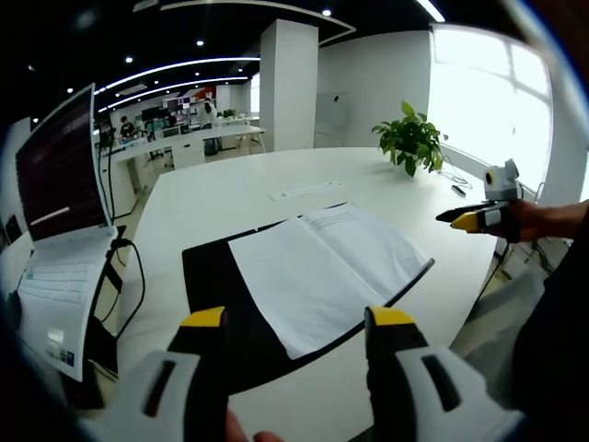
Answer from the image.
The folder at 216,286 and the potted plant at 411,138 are 38.8 in apart.
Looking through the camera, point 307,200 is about 23.5 in away.
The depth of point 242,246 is 16.0 in.
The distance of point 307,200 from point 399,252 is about 12.6 in.
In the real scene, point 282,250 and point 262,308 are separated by 5.4 in, point to point.
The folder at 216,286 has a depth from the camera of 12.3 in.
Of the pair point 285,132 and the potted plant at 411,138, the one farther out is point 285,132.
